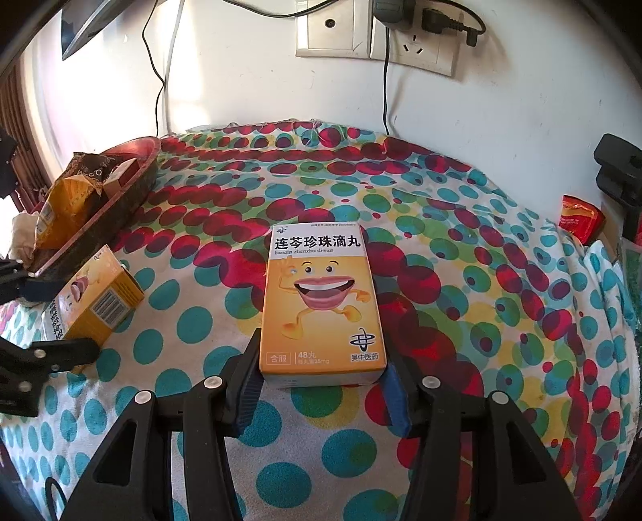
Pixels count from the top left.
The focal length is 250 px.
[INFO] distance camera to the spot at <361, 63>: 18.7 centimeters
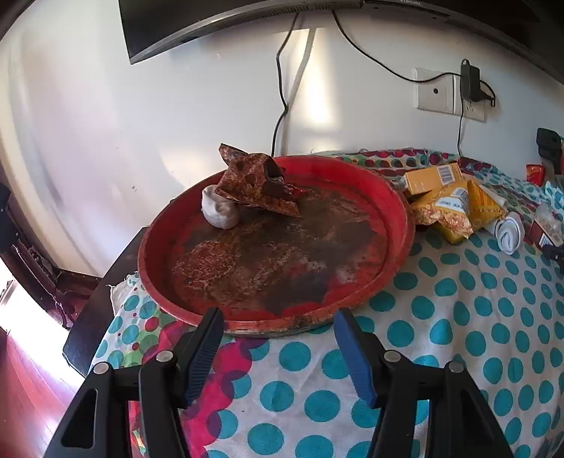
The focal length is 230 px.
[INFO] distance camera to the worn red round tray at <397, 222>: 23.5 centimeters
